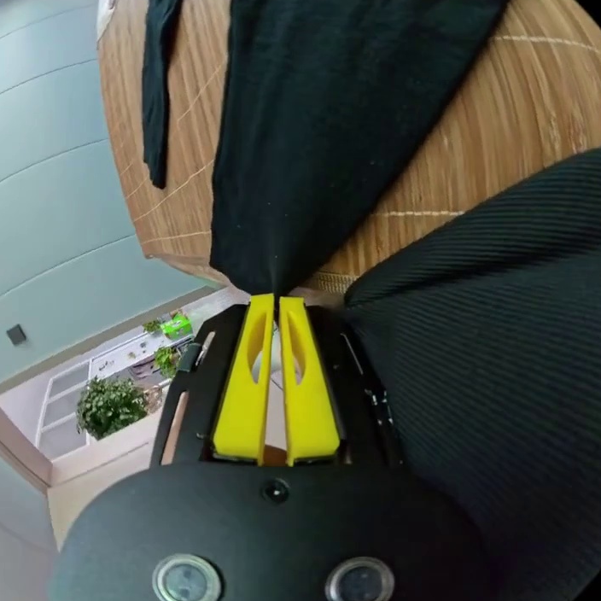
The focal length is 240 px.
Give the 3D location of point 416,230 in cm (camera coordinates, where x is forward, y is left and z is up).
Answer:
(13.1, -6.9, 4.1)

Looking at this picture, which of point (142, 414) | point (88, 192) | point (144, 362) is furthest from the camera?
point (144, 362)

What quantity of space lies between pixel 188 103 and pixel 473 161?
348 millimetres

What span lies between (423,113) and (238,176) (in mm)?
186

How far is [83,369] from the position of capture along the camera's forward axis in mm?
2872

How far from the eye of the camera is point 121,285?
1.280 metres

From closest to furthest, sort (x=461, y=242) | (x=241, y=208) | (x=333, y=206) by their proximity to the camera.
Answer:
(x=461, y=242), (x=333, y=206), (x=241, y=208)

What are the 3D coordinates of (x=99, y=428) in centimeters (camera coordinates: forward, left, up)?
(176.1, 209.6, -138.0)

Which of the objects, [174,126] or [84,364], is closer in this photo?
[174,126]

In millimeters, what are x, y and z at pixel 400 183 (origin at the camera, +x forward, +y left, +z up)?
(125, -59, 67)

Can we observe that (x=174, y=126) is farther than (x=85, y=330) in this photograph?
No

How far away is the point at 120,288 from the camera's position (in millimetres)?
1282

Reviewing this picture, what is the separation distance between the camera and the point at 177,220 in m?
0.437

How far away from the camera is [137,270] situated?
133.0cm

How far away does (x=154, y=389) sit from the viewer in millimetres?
2554

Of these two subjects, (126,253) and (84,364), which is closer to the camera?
(126,253)

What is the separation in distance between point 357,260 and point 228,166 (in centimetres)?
17.2

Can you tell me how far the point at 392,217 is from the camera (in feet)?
0.455

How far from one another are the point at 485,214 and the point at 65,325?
6.031 feet

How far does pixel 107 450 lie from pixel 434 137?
2717 millimetres

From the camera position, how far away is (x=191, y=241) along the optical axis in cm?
41.5

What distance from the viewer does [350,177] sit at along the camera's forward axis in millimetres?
137

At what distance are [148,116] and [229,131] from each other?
1.112ft
